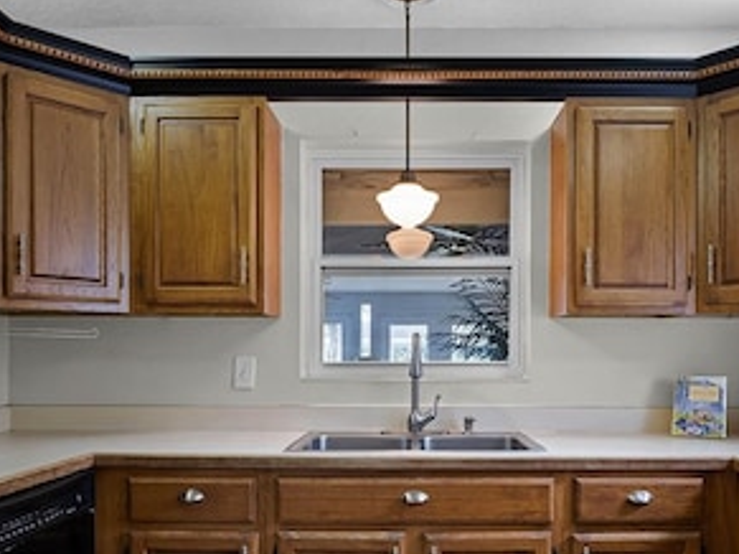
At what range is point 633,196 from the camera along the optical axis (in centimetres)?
268

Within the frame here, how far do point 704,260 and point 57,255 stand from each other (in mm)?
2223

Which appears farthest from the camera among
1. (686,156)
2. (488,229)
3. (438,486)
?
(488,229)

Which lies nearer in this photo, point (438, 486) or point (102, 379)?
point (438, 486)

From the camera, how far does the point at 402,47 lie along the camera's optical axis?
9.08 feet

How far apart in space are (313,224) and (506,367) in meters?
0.98

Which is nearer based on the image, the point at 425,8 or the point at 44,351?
the point at 425,8

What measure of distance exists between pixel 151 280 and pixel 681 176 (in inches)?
75.9

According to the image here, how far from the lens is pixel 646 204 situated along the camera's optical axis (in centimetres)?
268

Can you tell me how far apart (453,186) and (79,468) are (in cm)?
179

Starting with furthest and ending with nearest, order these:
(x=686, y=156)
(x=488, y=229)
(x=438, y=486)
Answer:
(x=488, y=229), (x=686, y=156), (x=438, y=486)

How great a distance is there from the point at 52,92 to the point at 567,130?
5.77ft

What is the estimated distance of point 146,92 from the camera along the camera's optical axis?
2.81 m

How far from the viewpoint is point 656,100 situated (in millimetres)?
2708

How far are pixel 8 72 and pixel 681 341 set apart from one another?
2585 millimetres

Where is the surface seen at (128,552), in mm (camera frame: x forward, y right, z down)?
(2300, -746, 861)

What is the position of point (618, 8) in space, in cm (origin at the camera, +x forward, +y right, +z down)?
(244, 80, -84)

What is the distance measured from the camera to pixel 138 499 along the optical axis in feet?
7.63

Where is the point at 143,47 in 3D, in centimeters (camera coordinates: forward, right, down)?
(284, -79, -80)

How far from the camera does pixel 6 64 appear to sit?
2586mm

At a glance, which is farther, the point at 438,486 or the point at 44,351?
the point at 44,351

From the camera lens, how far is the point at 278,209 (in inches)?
115

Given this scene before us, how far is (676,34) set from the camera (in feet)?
8.50
